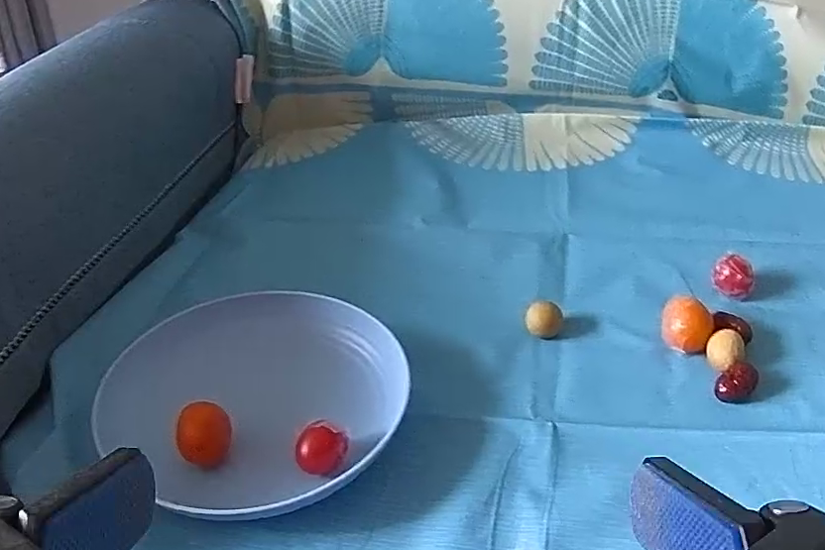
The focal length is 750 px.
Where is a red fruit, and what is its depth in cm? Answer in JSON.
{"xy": [320, 446], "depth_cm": 39.9}
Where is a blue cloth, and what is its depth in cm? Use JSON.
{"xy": [486, 540], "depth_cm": 36.6}
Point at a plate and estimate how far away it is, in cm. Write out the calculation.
Position in the image: (288, 362)
Edges: (94, 437), (409, 374)
Span in the image = √((409 - 94)² + (437 - 374)²) = 321 px
Actual span ≈ 19.4 cm
Depth = focal length · actual span / span in the image = 750 · 19.4 / 321 = 45.3 cm
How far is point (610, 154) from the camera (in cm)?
69.5
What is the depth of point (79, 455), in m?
0.418
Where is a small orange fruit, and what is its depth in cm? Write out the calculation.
Position in the image: (204, 424)
Edges: (203, 401), (203, 468)
Span in the image = 468 - 401 = 67 px
Actual span ≈ 3.8 cm
Depth = focal length · actual span / span in the image = 750 · 3.8 / 67 = 42.5 cm
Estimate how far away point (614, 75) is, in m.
0.716
